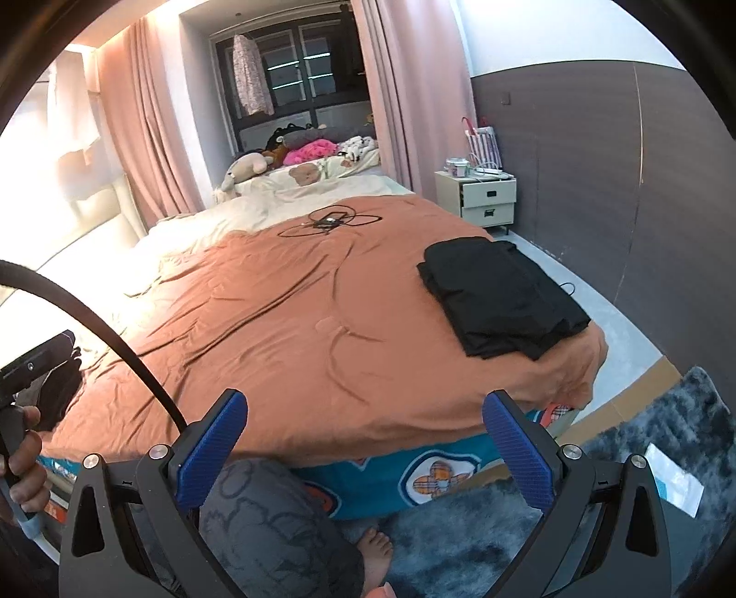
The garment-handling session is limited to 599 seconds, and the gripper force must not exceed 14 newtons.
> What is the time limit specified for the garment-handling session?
The session is limited to 599 seconds.
> So is the bed at <276, 331> further from the camera than 27 centimeters, would you say?
yep
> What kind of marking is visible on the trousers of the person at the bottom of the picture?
The dark grey trousers bear a swirling, curved line pattern.
> Distance of the black pants at <497, 295> from the lens, in cm? Tell me briefly.
I'd estimate 42.1 centimeters.
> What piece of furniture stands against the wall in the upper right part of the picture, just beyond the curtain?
It is a small white nightstand with two drawers.
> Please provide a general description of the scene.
The photo shows a bedroom dominated by a large bed with a rust-orange cover, on which a folded black garment and a coiled black cable are lying. Plush toys are piled near the window, which is framed by pink curtains, and a dark grey rug covers part of the floor. Two gripper fingers with blue pads appear in the foreground, along with part of a person.
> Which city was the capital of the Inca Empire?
Cusco
